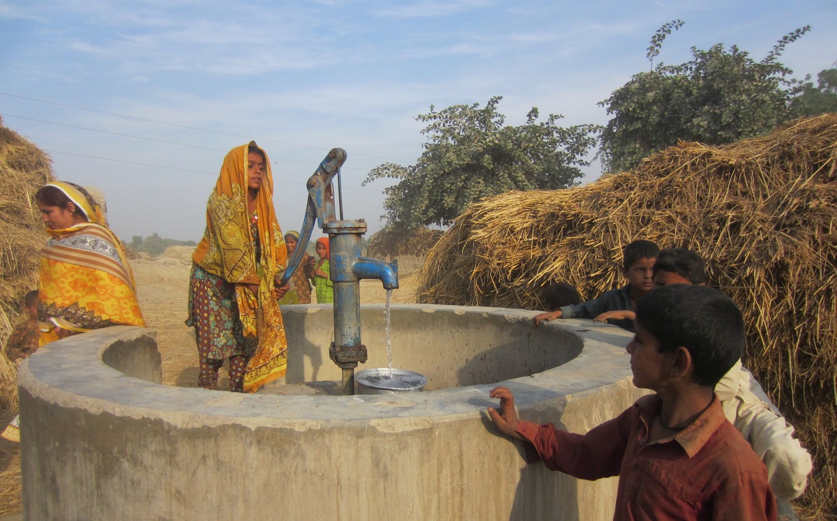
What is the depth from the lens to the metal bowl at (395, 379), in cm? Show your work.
Edge pixels: (354, 381), (426, 378)
Actual size across the line of sight ≈ 33.3 cm
Apparent size = √((426 − 354)² + (381 − 378)²) = 72 px
Focal length ≈ 580 px
Depth = focal length × actual size / apparent size = 580 × 33.3 / 72 = 268.2 cm
